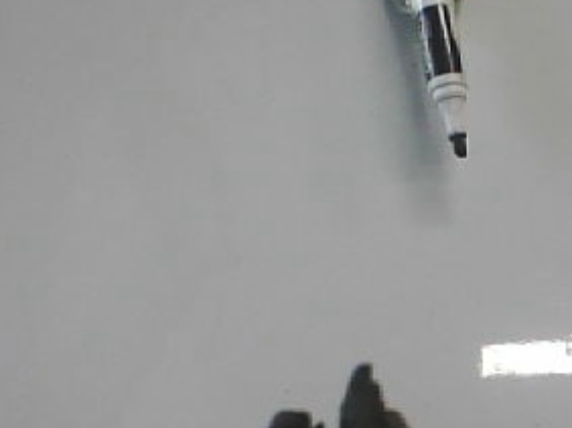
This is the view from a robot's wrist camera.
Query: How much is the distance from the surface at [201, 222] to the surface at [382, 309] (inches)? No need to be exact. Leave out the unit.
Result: 3
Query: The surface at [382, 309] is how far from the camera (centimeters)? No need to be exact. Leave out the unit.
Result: 37
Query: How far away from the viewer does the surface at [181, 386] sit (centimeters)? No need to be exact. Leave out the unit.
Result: 38
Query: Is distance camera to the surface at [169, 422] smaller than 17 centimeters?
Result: no
